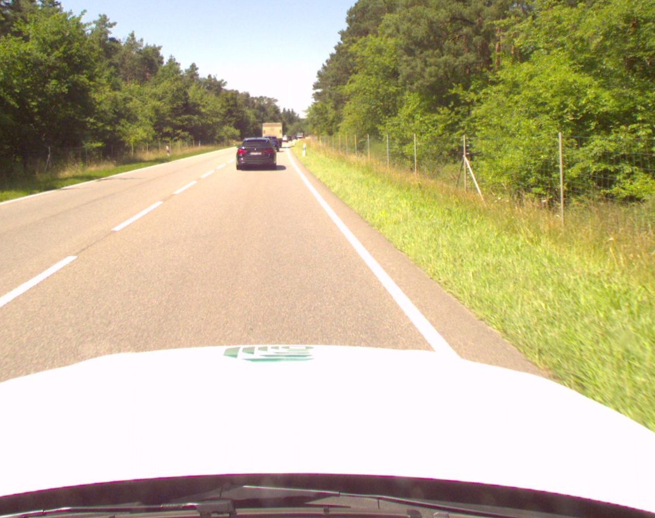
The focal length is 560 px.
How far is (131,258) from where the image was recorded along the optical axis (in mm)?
6997

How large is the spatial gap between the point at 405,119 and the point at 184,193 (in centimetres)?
1917

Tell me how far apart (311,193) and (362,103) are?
26.3 m

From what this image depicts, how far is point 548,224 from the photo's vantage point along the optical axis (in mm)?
8079

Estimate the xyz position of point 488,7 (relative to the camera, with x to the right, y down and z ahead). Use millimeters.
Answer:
(7737, -11809, 25939)

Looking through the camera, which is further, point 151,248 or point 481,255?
point 151,248

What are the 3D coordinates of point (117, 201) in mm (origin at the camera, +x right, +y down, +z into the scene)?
(-5091, -1307, 12997)

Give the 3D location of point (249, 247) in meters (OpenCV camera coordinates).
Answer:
(-1.09, -0.16, 7.71)

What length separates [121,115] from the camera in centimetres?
5944

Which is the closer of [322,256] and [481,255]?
[481,255]

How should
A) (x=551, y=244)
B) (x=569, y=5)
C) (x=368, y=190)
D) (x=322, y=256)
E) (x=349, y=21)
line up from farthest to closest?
(x=349, y=21) > (x=569, y=5) > (x=368, y=190) > (x=551, y=244) > (x=322, y=256)

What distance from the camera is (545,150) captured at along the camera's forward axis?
637 inches

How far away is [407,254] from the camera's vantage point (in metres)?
7.38

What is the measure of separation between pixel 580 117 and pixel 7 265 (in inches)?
692

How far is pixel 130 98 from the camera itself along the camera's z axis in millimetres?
63183

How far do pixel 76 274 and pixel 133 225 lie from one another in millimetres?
3461

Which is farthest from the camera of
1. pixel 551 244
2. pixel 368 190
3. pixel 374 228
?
pixel 368 190

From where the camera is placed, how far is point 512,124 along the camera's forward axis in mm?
19646

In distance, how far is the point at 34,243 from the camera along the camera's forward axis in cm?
797

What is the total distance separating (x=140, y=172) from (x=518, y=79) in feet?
51.7

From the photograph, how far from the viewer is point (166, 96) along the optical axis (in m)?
72.7

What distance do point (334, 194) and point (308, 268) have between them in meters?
7.89
